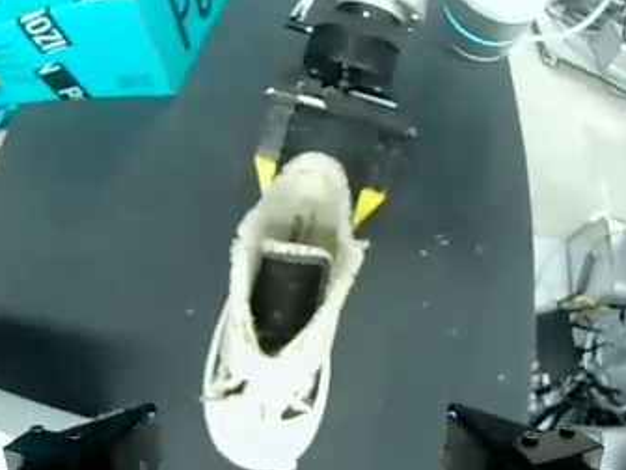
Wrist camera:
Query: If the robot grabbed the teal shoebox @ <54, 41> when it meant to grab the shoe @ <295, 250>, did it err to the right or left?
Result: left
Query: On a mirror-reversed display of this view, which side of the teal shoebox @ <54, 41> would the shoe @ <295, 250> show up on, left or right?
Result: left
